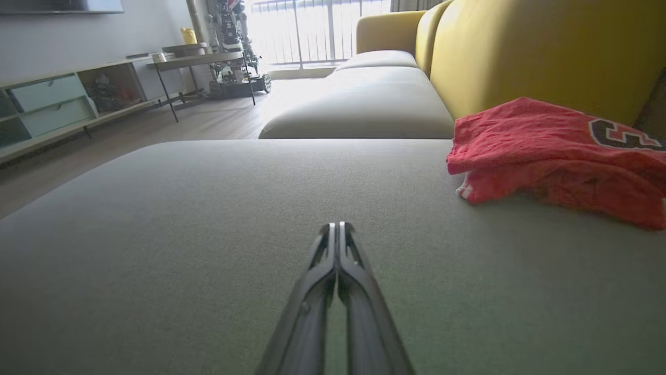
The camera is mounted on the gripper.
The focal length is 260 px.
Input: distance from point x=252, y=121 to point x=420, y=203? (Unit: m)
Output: 2.071
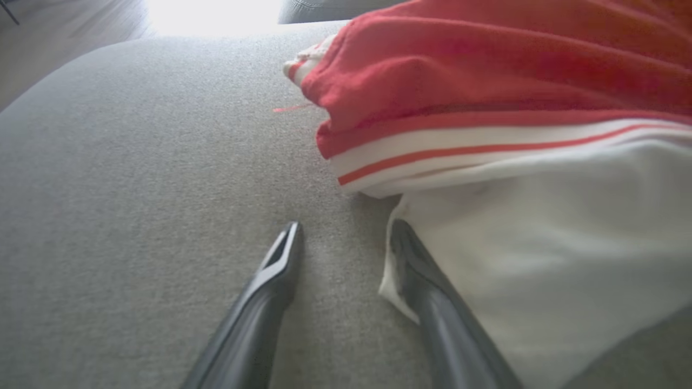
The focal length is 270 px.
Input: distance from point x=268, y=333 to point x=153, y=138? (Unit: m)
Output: 0.125
